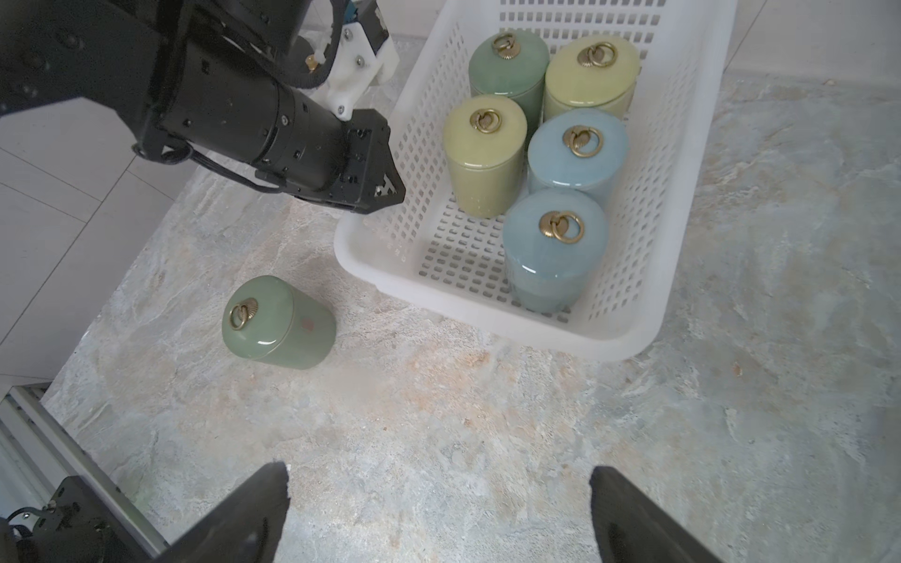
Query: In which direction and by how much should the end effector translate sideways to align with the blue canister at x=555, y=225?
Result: 3.5 in right.
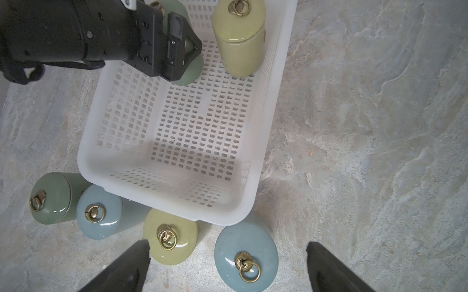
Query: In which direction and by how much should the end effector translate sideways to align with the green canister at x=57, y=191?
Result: 10.9 in left.
